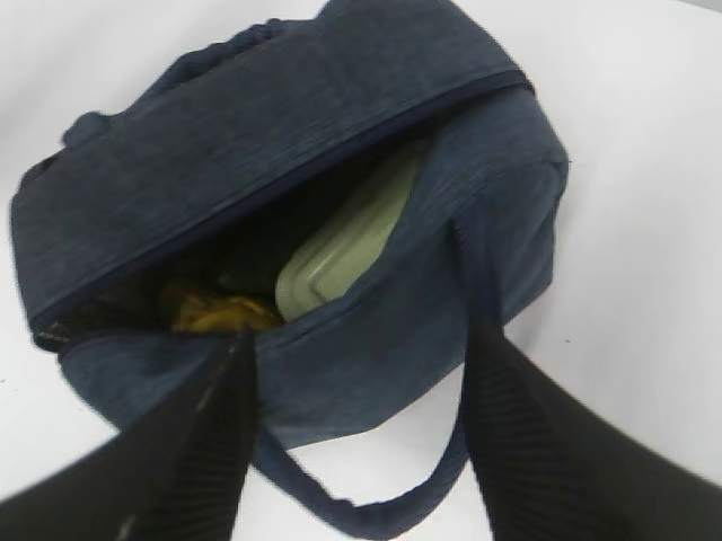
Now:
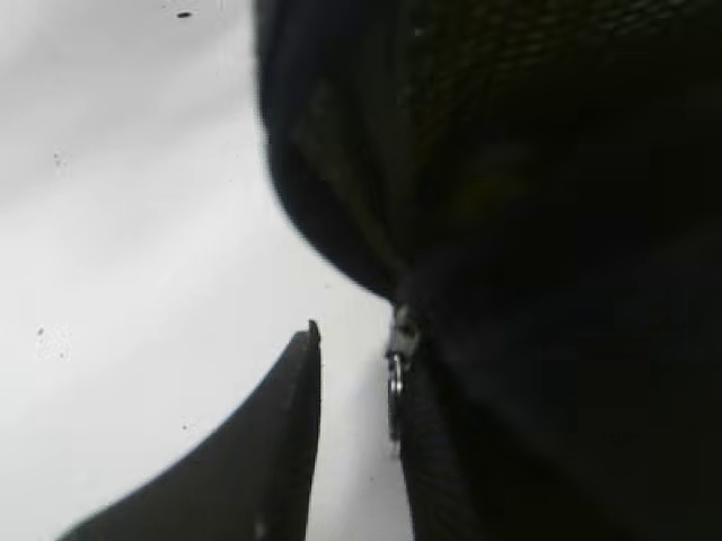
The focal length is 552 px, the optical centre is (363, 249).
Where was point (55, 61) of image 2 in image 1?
out of view
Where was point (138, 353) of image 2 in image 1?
[55, 385]
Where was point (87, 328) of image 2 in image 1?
[28, 377]
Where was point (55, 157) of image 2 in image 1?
out of view
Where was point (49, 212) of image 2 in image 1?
out of view
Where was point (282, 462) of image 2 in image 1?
on the gripper
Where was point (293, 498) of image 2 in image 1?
on the gripper
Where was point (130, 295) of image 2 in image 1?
[46, 357]
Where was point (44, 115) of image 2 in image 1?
out of view
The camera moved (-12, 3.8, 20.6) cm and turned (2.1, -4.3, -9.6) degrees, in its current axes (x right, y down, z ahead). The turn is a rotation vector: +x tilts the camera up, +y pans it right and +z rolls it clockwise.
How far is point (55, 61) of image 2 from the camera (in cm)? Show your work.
In image 1: out of view, so can't triangulate
Estimated depth ≈ 26.8 cm
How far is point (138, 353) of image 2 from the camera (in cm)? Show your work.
In image 1: (55, 385)
Lens distortion: small
Without the rotation = (55, 385) rotated by (-2.1, 4.3, 9.6) degrees = (86, 352)
Disparity in x = 86 - 138 = -52 px
Pixels from centre = 86 - 363 = -277 px
Depth = (focal length * move right - pixels from centre * move ahead) / disparity = (552 * (-12) - (-277) * 20.6) / (-52) = (-6624 - (-5706.2)) / (-52) = -917.8 / (-52) = 17.6 cm
